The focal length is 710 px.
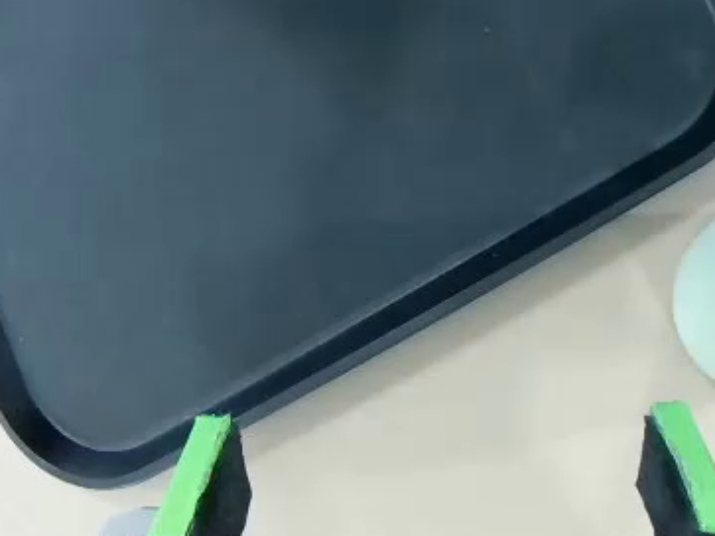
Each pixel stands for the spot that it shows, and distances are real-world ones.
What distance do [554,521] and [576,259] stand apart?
0.313ft

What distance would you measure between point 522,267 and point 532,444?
0.064m

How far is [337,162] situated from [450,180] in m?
0.043

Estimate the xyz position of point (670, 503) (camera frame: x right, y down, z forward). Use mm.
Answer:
(53, 41, 110)

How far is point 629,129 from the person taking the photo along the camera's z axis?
0.241 meters

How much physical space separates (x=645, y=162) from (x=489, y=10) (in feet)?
0.270

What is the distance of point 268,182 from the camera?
0.270 meters

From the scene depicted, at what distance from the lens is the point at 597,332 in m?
0.241

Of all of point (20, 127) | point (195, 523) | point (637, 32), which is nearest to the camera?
point (195, 523)

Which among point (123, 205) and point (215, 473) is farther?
point (123, 205)

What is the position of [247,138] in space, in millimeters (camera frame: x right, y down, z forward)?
(-43, -50, 273)

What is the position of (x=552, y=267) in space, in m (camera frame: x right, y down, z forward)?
(0.069, 0.000, 0.246)

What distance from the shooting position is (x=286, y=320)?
0.264 meters

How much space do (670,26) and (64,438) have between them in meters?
0.294

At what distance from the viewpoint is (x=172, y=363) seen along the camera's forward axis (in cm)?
27.3

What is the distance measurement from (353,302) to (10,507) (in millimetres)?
189

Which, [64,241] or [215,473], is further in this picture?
[64,241]

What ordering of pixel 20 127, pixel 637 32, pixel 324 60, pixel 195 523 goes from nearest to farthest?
pixel 195 523, pixel 637 32, pixel 324 60, pixel 20 127

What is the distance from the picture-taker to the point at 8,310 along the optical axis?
0.957 ft

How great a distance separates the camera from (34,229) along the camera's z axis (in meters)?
0.292

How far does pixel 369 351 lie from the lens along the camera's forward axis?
0.246 metres

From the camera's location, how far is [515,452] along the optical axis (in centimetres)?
24.5
